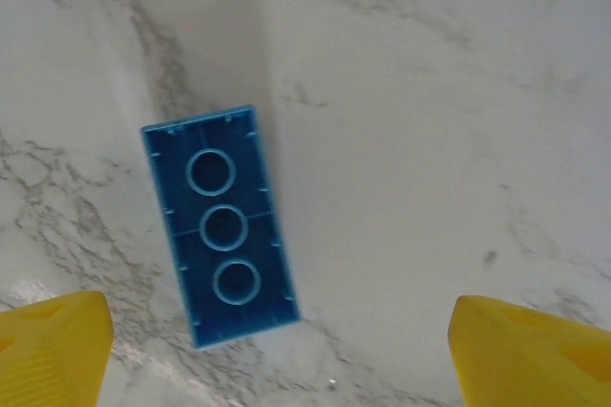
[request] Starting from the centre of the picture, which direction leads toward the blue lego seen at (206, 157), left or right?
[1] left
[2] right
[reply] 1
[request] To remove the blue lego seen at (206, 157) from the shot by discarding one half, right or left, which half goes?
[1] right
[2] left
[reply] 2
